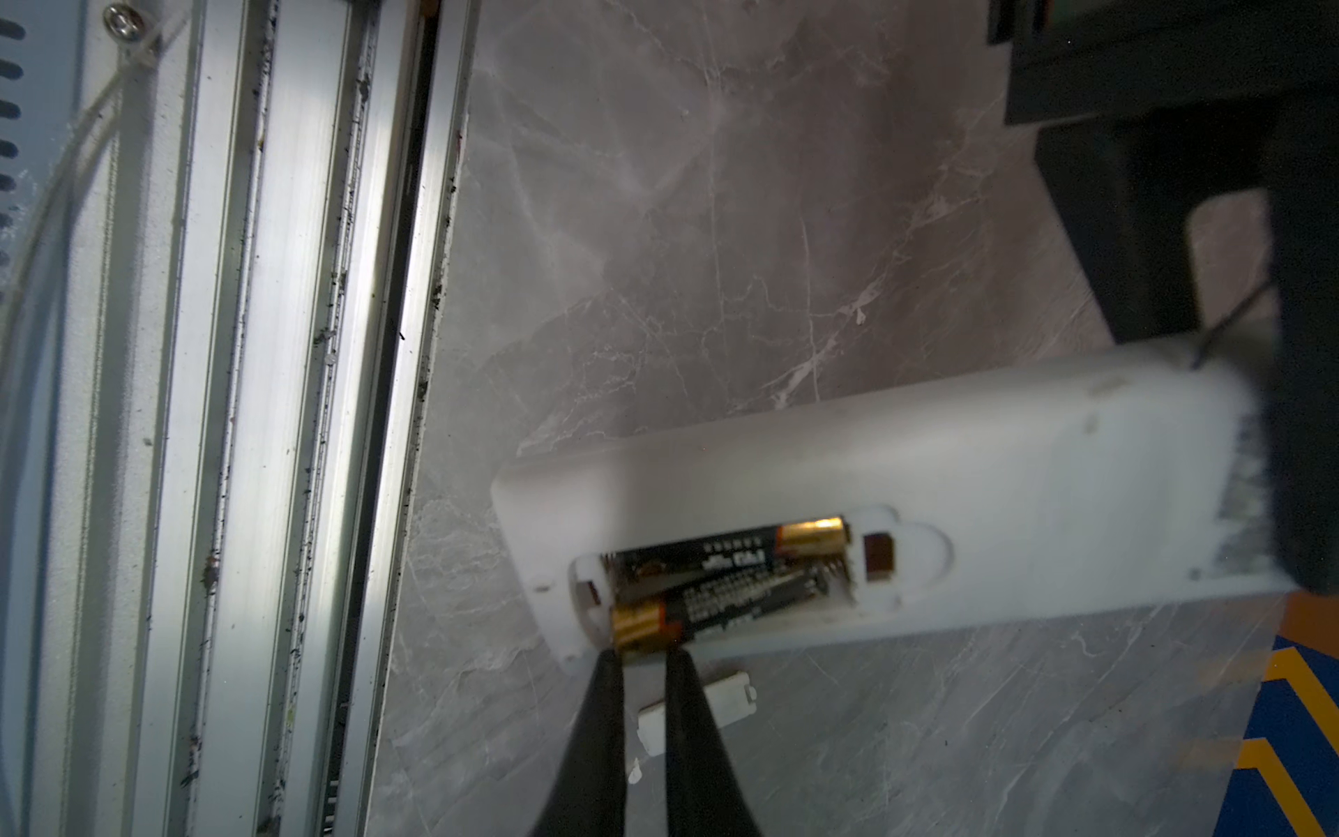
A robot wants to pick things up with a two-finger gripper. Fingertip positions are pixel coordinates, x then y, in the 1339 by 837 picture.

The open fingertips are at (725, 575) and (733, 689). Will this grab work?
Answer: No

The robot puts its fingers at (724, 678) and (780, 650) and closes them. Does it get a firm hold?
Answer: No

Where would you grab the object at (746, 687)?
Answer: [[695, 708], [764, 670]]

